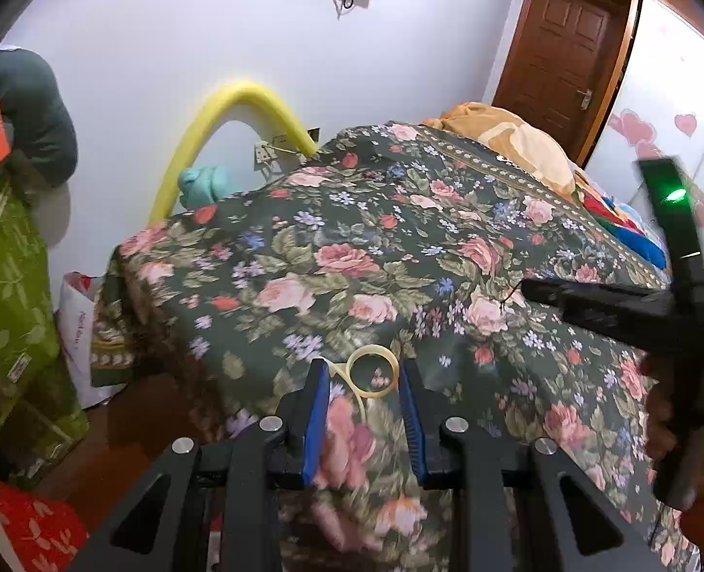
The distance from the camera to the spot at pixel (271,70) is 30 inches.
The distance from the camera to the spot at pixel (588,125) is 64 inches.
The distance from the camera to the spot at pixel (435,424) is 3 inches.
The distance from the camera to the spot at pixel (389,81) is 48 inches.
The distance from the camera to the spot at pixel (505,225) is 16 inches.
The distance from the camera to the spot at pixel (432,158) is 18 inches.
